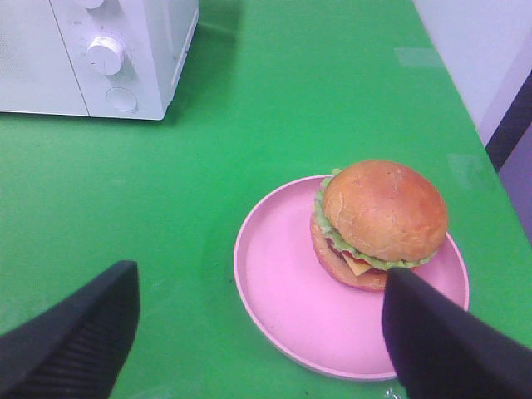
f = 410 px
From the wrist camera, does the pink plate at (283, 291) show up left or right of the gripper?
Answer:
The side of the gripper that the pink plate at (283, 291) is on is the right.
What direction, left or right, puts the gripper in line with the burger at (382, 219)?
Answer:
To reach the burger at (382, 219), the hand has to go right.
After a 460 millimetres push forward along its pointing axis, is the end effector still shy of the burger at (382, 219)?
Answer:
no
Give the along-axis distance from the fingertip plane to the pink plate at (283, 291). [mm]
Answer:
The forward offset of the pink plate at (283, 291) from the gripper's fingertips along the tool axis is 216 millimetres.
